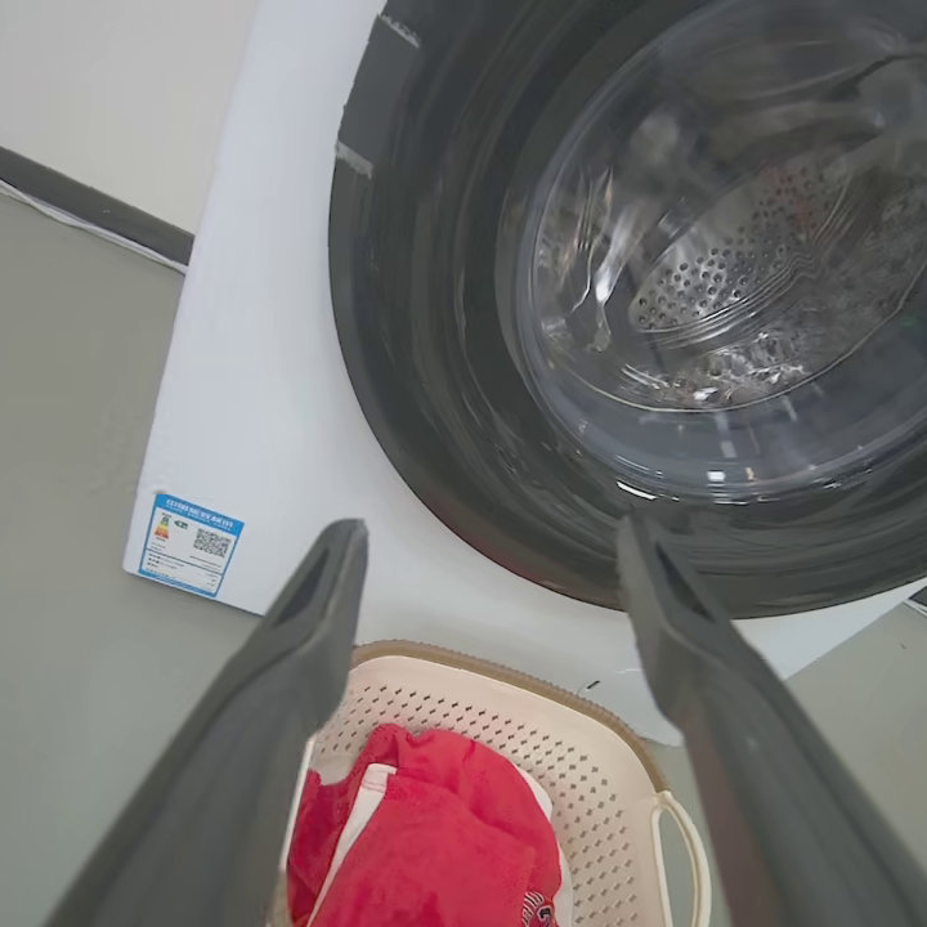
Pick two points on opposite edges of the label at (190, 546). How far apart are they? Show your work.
True span ≈ 6.7 cm
Edges: (147, 532), (230, 559)
Span in pixels = √((230 - 147)² + (559 - 532)²) = 87 px
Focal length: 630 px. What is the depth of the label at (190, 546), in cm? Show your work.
Depth = focal length · true span / span in pixels = 630 · 6.7 / 87 = 48.5 cm
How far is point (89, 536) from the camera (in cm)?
55.7
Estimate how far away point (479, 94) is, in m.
0.28
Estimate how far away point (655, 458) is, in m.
0.43
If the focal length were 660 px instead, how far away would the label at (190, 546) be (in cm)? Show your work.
Depth = focal length · true span / span in pixels = 660 · 6.7 / 87 = 50.8 cm
